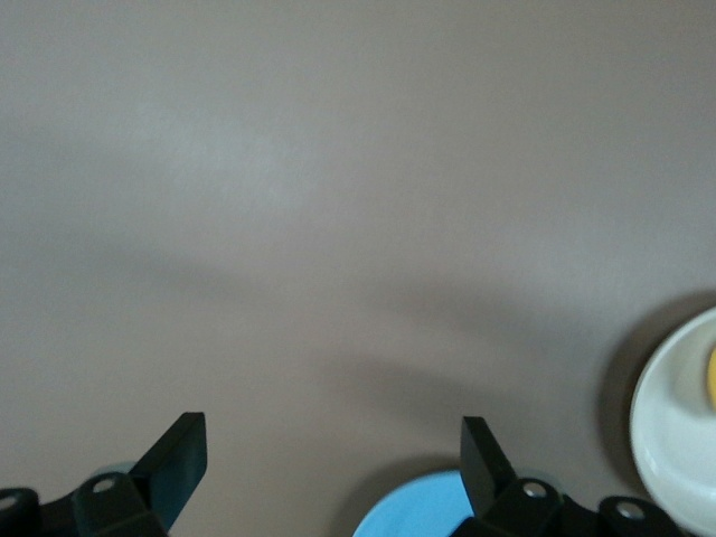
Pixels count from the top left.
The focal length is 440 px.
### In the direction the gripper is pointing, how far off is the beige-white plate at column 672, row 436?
7.3 inches

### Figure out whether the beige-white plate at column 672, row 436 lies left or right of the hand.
right

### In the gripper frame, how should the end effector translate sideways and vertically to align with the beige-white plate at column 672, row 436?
right by 10.6 inches, down by 3.6 inches

